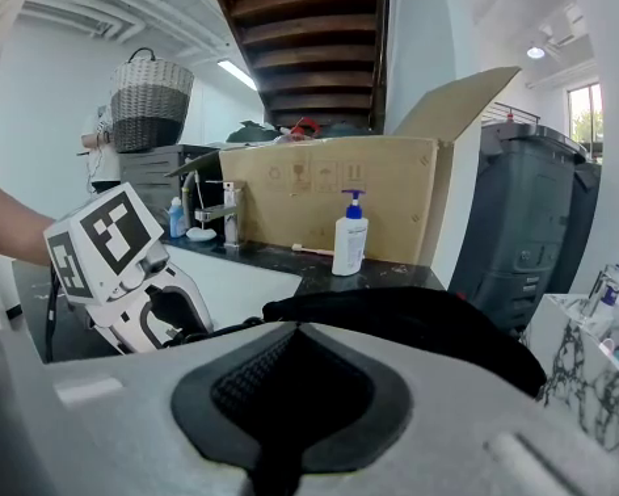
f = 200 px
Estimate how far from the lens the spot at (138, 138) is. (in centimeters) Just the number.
61.8

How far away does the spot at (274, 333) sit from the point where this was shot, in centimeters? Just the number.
9.7

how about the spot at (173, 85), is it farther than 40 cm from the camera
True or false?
true

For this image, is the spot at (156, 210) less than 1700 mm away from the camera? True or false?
true

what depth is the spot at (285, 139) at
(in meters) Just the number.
0.733

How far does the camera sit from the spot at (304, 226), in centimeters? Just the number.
47.9

